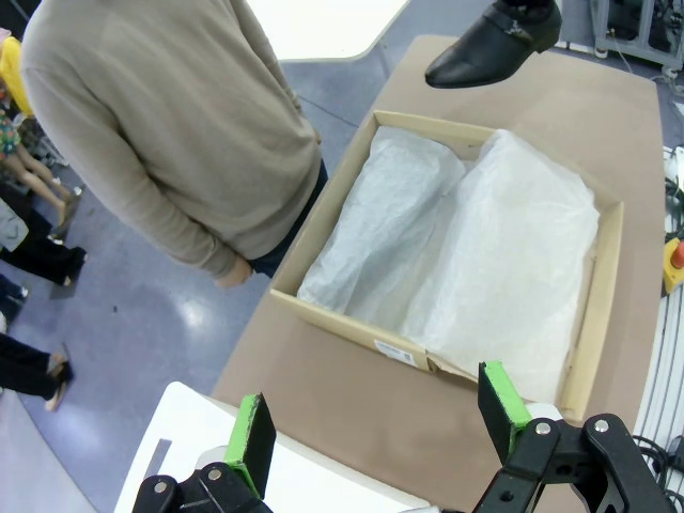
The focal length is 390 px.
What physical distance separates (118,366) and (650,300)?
2.33 meters

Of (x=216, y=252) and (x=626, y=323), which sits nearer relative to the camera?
(x=626, y=323)

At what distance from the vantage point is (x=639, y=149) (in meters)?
0.55

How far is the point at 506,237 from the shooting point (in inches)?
17.78

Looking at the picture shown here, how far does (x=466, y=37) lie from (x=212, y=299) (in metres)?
1.71

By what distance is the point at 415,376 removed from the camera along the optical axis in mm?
507

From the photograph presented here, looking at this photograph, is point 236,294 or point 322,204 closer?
point 322,204

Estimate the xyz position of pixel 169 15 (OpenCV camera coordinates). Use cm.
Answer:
(-24.5, -35.0, 43.4)

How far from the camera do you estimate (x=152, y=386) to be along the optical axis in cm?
177.9

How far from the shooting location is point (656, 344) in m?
0.52

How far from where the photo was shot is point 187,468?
1.489ft

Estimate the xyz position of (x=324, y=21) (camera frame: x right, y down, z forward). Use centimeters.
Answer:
(-5.4, -72.0, 100.9)

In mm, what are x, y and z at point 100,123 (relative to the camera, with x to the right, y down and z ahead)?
(-336, -194, 444)

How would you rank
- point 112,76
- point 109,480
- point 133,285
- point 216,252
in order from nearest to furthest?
point 112,76 < point 216,252 < point 109,480 < point 133,285

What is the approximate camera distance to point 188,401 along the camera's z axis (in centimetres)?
43.0

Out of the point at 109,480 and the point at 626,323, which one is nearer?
the point at 626,323

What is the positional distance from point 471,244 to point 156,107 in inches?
18.17

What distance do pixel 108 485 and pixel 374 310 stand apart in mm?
2033

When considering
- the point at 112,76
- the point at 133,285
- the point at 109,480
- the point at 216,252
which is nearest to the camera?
the point at 112,76

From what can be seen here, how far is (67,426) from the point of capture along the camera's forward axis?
6.050 feet

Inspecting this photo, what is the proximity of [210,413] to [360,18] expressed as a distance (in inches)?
41.43

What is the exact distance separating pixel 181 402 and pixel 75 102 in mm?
419

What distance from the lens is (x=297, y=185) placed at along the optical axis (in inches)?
30.10
